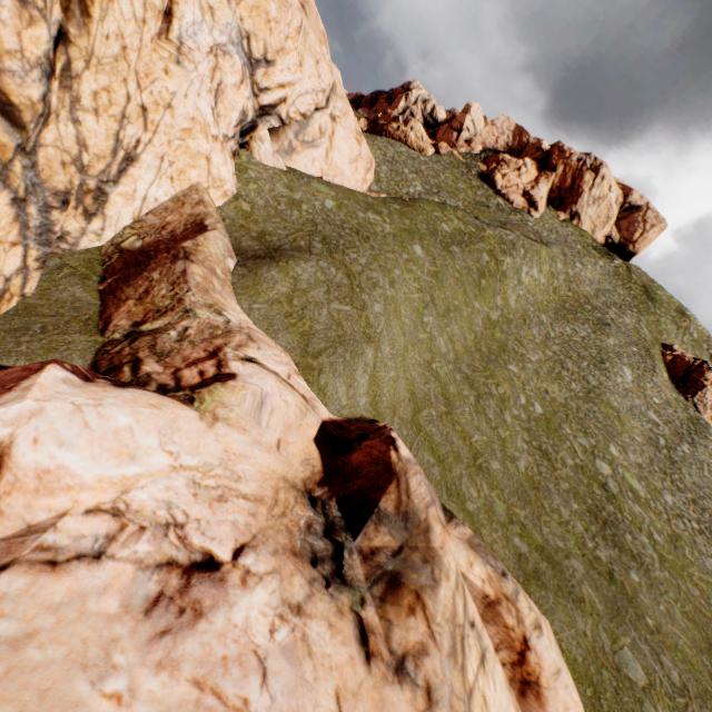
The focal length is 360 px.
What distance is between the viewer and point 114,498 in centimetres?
677

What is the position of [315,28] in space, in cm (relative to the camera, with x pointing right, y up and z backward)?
(-276, 2223, -2416)

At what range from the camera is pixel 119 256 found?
14.1 metres

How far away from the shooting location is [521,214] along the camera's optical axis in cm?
5875

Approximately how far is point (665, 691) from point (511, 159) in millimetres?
70598

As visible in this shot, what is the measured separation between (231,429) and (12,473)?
4778mm

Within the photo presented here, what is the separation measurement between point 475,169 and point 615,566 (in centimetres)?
6300

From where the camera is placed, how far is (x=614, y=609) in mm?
16250

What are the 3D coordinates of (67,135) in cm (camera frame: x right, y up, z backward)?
(-878, 672, -1083)

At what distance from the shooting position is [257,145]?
22.4 m

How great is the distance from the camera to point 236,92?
19.2m

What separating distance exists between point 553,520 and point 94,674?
67.2 feet

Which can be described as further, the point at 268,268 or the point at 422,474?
the point at 268,268

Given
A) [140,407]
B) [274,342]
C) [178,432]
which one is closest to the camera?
[140,407]

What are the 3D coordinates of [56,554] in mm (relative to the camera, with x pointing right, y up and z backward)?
(-4744, -3142, -5633)

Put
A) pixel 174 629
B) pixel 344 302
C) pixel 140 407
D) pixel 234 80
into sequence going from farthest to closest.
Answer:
pixel 234 80 → pixel 344 302 → pixel 140 407 → pixel 174 629

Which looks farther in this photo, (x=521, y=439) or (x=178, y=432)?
(x=521, y=439)

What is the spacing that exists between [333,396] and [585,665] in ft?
45.8

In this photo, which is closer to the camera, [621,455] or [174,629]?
[174,629]

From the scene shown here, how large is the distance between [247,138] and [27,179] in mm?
14869

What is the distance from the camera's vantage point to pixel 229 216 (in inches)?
747

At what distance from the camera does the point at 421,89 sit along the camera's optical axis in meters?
74.9

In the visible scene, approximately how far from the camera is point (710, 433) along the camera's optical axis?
39438 millimetres
